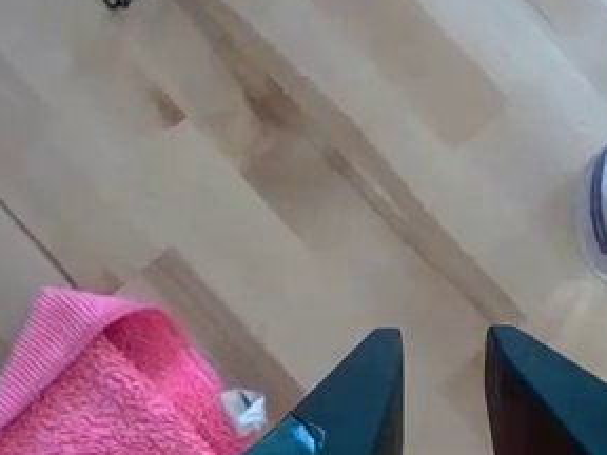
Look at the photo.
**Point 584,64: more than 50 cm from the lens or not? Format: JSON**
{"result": false}

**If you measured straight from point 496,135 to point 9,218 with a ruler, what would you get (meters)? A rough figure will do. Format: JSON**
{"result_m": 0.23}

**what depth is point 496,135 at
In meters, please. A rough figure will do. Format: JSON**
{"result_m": 0.35}

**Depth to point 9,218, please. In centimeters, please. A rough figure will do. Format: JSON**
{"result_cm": 32}

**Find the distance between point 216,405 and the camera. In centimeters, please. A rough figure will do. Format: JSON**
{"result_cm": 28}

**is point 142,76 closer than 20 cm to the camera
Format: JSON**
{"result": false}

